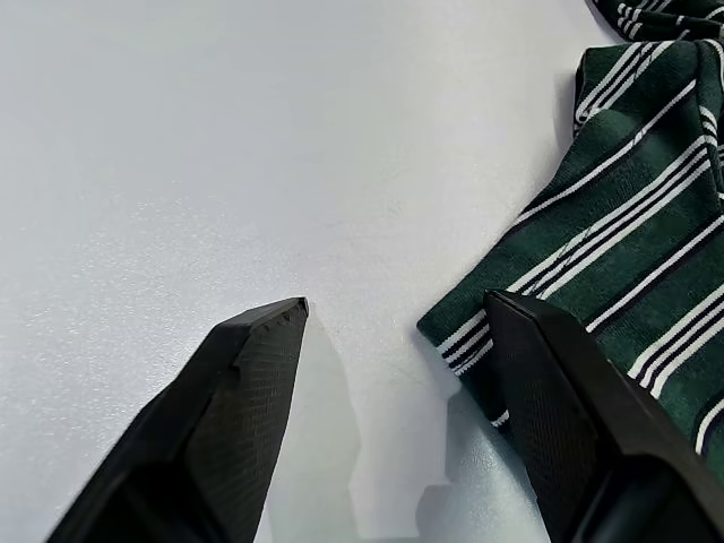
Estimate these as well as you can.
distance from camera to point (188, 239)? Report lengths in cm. 11.7 cm
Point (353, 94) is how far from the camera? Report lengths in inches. 5.6 in
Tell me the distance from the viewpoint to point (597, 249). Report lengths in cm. 11.8 cm
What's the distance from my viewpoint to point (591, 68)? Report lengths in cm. 14.6 cm
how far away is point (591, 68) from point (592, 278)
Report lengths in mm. 99 mm
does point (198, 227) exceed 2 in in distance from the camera yes
